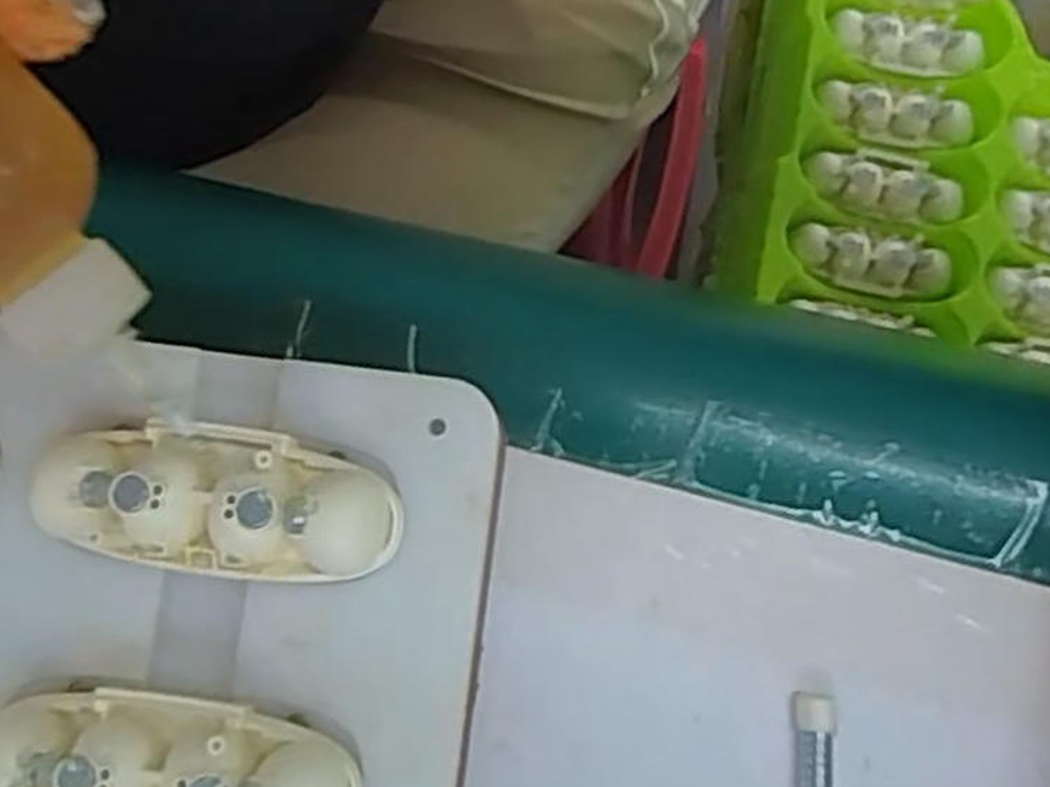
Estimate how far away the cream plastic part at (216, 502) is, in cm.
19.7
